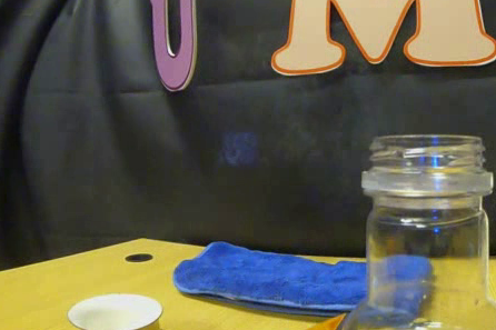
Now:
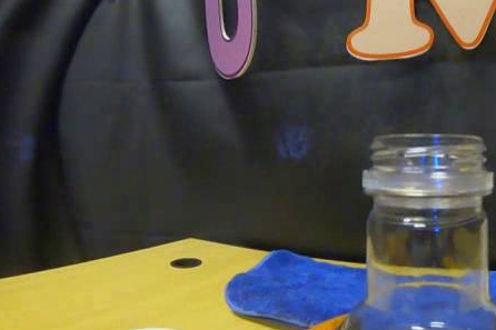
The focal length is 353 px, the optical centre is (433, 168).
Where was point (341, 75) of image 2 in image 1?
[269, 87]
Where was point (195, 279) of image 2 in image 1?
[147, 270]
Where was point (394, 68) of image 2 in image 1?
[312, 81]
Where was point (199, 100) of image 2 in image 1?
[147, 111]
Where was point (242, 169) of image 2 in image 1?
[185, 173]
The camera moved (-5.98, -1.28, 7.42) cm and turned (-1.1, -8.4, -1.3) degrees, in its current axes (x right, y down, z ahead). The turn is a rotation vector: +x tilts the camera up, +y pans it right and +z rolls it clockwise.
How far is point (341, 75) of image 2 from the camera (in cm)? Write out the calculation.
Same point in image 1: (269, 87)
Lens distortion: too large to triangulate
Depth by eye ≈ 50.5 cm
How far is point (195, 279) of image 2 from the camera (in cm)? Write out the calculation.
Same point in image 1: (147, 270)
Lens distortion: too large to triangulate
Depth by eye ≈ 42.7 cm
